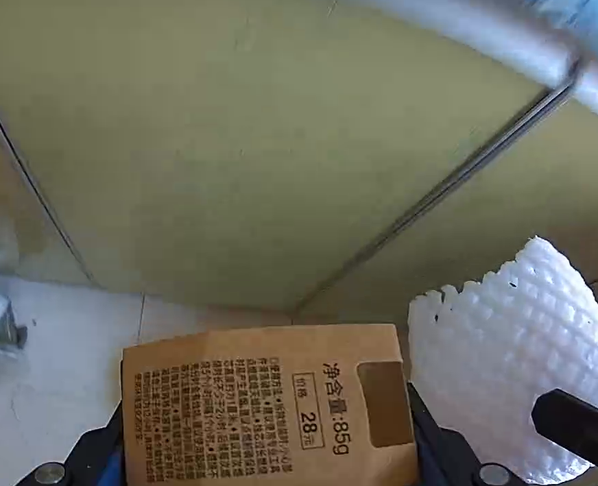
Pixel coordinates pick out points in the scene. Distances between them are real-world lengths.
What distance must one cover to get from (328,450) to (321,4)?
0.674 feet

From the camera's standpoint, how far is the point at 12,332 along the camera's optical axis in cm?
59.8

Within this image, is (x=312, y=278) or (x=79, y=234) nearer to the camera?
(x=79, y=234)

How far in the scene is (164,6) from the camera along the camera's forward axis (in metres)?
0.198

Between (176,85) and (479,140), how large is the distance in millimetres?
220

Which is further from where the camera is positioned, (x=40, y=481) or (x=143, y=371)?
(x=143, y=371)

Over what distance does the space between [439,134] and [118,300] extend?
0.624 m

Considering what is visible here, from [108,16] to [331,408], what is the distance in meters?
0.233

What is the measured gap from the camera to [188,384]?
0.083 m

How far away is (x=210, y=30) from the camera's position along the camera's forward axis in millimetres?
217

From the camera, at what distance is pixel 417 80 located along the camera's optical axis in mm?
246

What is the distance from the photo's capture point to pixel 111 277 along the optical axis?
63.7 centimetres

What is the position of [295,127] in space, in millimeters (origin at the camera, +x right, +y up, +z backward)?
(-2, 85, -303)

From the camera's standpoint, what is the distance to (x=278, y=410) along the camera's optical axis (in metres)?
0.082

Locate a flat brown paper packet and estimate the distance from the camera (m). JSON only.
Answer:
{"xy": [265, 418], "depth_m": 0.081}

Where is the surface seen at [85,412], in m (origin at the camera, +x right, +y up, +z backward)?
(-0.369, -0.289, -0.620)

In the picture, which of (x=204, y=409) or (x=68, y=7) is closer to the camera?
(x=204, y=409)

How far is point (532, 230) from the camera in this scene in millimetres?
413
